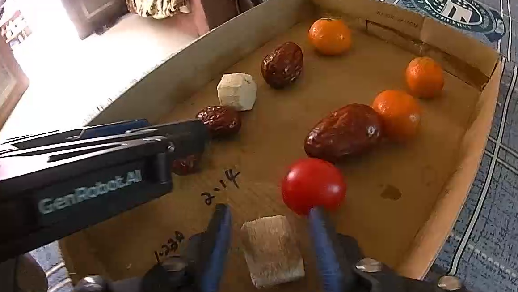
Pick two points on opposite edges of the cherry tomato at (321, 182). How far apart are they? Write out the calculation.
Actual span ≈ 3.0 cm
Opposite edges: (281, 190), (344, 179)
Span in pixels = √((344 − 281)² + (190 − 179)²) = 64 px
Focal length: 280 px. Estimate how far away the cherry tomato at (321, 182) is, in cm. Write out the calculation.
Depth = focal length × actual span ÷ span in pixels = 280 × 3.0 ÷ 64 = 13.1 cm
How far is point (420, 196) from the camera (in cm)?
13.8
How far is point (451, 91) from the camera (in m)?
0.180
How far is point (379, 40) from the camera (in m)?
0.227
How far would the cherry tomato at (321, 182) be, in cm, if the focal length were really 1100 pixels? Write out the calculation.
Depth = focal length × actual span ÷ span in pixels = 1100 × 3.0 ÷ 64 = 51.6 cm
